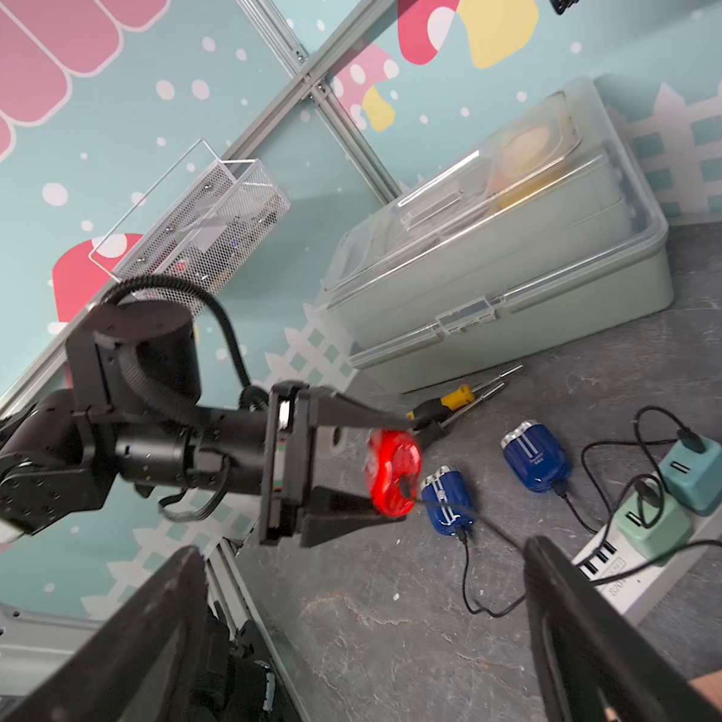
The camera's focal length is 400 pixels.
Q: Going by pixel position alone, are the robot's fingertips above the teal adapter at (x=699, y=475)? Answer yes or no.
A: no
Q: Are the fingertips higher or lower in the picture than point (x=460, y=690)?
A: higher
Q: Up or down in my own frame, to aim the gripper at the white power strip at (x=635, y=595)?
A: down
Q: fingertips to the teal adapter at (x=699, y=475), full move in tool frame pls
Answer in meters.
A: right by 0.242 meters, down by 0.116 meters, forward by 0.161 meters
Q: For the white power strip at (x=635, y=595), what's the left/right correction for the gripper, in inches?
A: right by 8.3 inches
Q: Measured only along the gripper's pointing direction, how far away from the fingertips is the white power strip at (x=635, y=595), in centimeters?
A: 13.8 centimeters
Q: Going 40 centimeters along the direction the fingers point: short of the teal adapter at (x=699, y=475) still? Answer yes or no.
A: no
